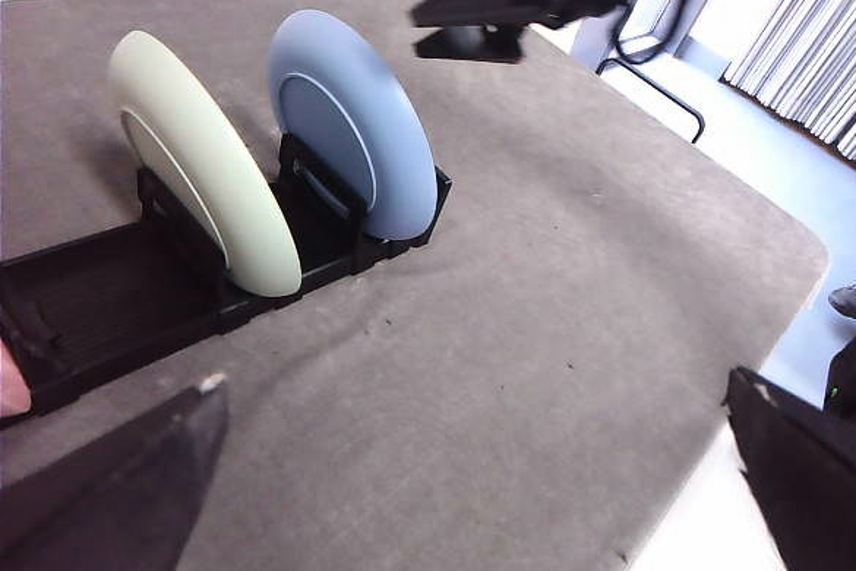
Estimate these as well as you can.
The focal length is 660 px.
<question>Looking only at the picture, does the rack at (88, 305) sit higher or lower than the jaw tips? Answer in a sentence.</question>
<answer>In the picture, the rack at (88, 305) appears higher than the jaw tips.</answer>
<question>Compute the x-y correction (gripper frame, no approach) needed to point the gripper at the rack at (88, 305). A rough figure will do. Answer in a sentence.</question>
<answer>The in-plane displacement from the gripper axis to the rack at (88, 305) amounts to 27 cm left and 14 cm down.</answer>
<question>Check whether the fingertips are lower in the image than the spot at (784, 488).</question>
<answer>No.</answer>
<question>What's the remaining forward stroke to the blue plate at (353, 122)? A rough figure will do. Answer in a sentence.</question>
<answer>The forward offset of the blue plate at (353, 122) from the gripper's fingertips along the gripper's pointing direction is 36 cm.</answer>
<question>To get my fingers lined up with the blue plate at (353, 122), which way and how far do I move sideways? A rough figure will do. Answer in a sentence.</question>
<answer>With respect to the gripper tips, the lateral displacement of the blue plate at (353, 122) is 9 cm left.</answer>
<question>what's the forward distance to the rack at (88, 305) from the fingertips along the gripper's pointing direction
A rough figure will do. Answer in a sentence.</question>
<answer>For the fingertips to be even with the rack at (88, 305), the arm must advance 31 cm.</answer>
